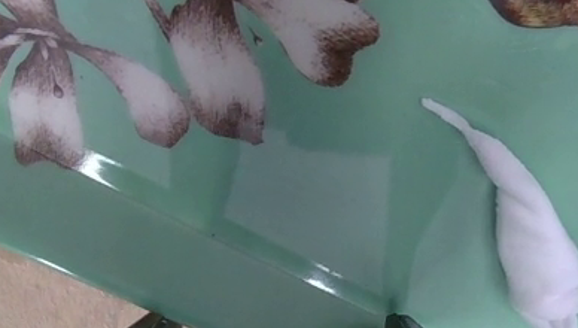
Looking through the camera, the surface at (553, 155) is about 12.1 cm away.
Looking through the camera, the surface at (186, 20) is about 11.1 cm away.
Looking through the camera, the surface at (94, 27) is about 11.3 cm away.
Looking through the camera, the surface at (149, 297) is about 14.0 cm away.
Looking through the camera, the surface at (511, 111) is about 11.6 cm away.
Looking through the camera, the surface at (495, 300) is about 14.4 cm away.
